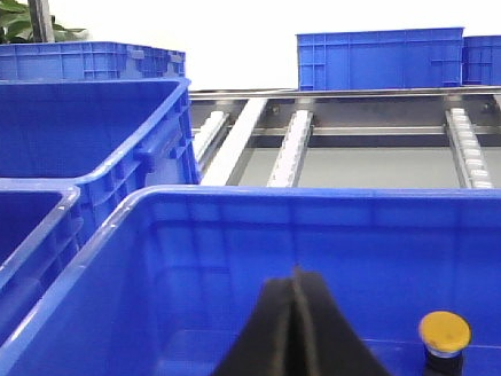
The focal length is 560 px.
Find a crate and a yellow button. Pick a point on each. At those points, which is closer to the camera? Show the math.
Crate: pixel (404, 59), depth ≈ 132.6 cm
Yellow button: pixel (444, 331), depth ≈ 42.5 cm
Compare the depths: 42.5 < 132.6
Closer to the camera: yellow button
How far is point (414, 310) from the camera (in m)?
0.496
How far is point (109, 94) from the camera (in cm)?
78.8
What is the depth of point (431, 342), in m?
0.420
